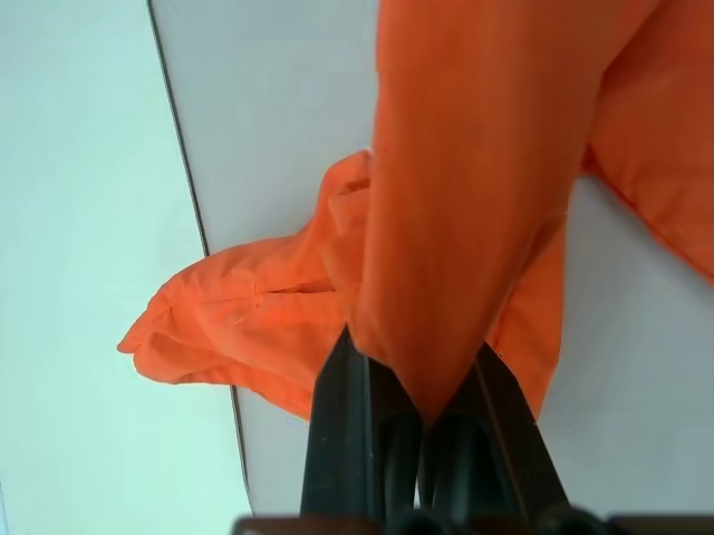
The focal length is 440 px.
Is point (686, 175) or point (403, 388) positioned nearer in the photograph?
point (403, 388)

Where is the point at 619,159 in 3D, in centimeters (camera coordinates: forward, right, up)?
(14.9, 9.0, 3.7)

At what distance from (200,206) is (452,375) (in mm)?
276

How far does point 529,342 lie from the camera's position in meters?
0.148

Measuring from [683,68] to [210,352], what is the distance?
8.34 inches

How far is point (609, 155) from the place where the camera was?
0.149 metres

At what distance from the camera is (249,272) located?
0.183 metres

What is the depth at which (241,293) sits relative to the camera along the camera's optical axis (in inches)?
7.30

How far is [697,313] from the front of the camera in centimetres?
15.6

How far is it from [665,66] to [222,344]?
0.190 meters

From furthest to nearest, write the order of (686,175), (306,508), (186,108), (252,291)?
(186,108) > (252,291) > (686,175) > (306,508)

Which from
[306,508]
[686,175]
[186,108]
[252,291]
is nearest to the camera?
[306,508]

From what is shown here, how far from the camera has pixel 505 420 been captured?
2.46 inches

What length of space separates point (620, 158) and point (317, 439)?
14.4cm

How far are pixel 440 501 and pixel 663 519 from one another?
2.9cm

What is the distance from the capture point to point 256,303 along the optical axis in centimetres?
17.9

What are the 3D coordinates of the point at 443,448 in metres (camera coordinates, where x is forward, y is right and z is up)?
(0.066, 0.013, -0.027)

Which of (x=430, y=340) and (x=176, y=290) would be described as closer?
(x=430, y=340)

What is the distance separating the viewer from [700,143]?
0.452 ft

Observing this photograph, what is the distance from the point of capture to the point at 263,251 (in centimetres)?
18.8

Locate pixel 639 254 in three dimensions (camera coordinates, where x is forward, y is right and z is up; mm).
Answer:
(165, 108, 5)
